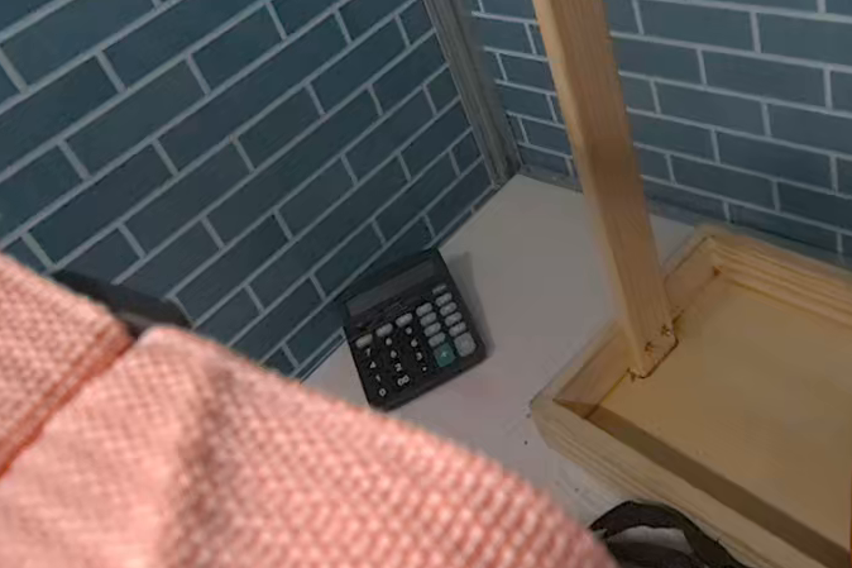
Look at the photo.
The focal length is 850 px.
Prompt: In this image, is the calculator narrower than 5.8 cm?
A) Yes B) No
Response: B)

